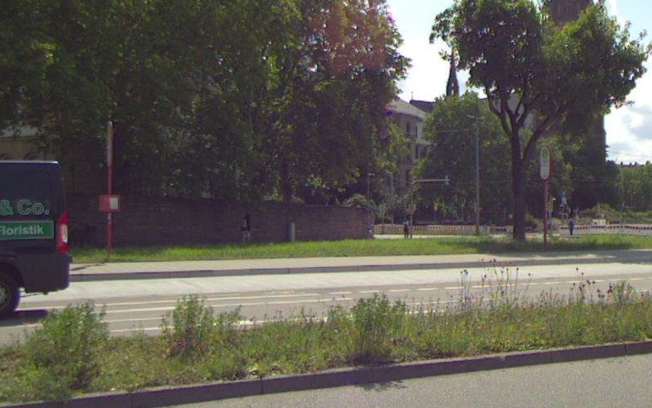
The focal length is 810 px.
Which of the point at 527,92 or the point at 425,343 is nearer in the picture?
the point at 425,343

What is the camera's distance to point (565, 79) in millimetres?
31819

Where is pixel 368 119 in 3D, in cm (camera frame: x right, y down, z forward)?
(283, -527, 5208)

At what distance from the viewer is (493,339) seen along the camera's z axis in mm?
7794

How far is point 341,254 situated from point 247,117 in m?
23.5

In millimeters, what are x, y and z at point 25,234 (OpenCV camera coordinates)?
(-4268, 416, 11964)

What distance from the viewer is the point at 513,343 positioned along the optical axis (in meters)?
7.89

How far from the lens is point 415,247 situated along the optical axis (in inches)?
1024

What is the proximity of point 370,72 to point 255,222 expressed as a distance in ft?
34.5

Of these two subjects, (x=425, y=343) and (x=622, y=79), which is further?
(x=622, y=79)

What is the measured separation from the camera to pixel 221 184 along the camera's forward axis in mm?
42915

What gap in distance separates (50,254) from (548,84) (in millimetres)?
24030

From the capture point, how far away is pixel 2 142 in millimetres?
51998

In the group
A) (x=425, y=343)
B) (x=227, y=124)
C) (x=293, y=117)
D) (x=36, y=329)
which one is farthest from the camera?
(x=293, y=117)

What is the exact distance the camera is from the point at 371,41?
152 feet

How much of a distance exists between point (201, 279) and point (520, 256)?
1072 cm

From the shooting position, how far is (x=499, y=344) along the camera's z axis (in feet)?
25.1

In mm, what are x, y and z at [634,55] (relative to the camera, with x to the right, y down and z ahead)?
(12585, -5824, 32289)

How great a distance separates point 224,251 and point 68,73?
10473mm

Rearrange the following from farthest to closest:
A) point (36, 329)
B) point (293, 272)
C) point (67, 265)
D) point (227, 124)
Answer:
point (227, 124), point (293, 272), point (67, 265), point (36, 329)

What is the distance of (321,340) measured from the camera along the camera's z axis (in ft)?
25.0

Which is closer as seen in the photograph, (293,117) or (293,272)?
(293,272)

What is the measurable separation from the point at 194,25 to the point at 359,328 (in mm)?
29732
